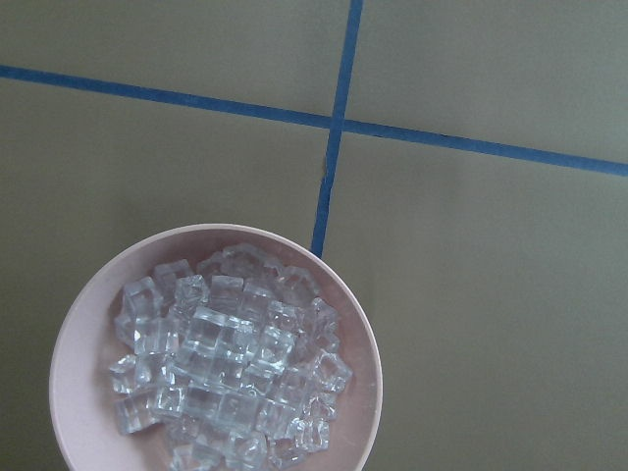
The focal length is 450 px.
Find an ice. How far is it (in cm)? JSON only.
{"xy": [123, 370], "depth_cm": 31.9}
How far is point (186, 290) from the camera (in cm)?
31.7
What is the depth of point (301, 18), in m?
0.375
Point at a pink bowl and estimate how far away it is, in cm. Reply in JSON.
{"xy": [88, 347], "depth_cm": 30.4}
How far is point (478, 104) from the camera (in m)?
0.376
